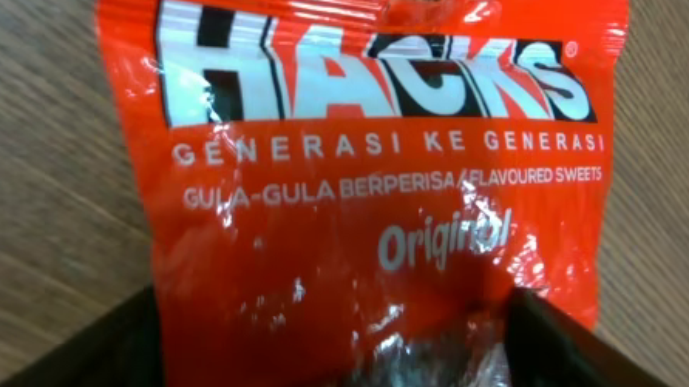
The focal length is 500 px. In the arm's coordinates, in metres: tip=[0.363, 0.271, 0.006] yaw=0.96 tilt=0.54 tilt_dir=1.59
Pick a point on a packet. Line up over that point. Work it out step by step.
Packet: at (360, 45)
Going straight down, the gripper lands at: (335, 310)
Gap right in the picture ≈ 0.003 m
Gap up in the picture ≈ 0.050 m
Picture right, in the arm's axes = (cos(yaw), sin(yaw)) = (cos(0.96), sin(0.96)) = (0.574, 0.819)
Picture up, in the arm's axes = (-sin(yaw), cos(yaw)) = (-0.819, 0.574)
Move = gap right × picture right + gap up × picture up = 0.003 × (0.574, 0.819) + 0.050 × (-0.819, 0.574) = (-0.039, 0.031) m
Target = tip + move = (0.363, 0.271) + (-0.039, 0.031) = (0.324, 0.302) m
Length of the move = √((-0.039)² + 0.031²) = 0.050 m
Lined up before the move (within 0.02 m)? 0.050 ≥ 0.02, so no
